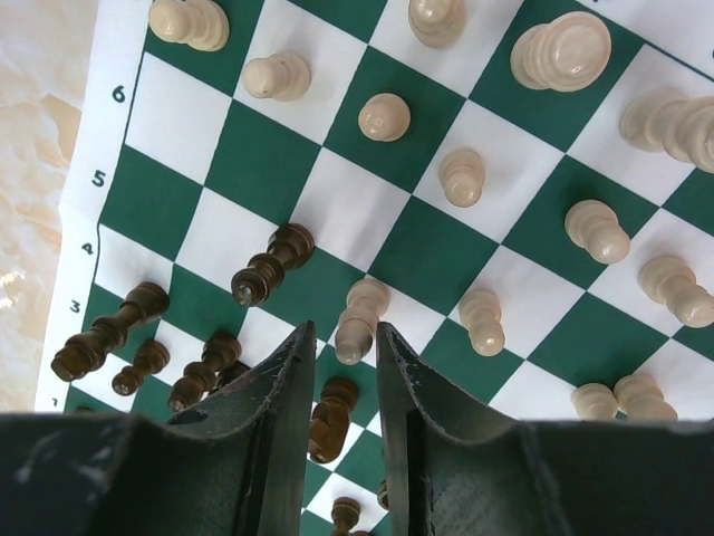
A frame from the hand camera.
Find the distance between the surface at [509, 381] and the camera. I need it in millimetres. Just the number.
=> 184
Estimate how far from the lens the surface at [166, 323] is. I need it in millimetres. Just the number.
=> 208
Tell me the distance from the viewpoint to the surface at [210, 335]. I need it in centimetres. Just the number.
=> 20.5
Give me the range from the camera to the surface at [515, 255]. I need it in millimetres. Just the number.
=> 161
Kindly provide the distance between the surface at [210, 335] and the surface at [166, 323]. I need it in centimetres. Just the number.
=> 2.3
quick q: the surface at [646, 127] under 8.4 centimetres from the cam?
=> no
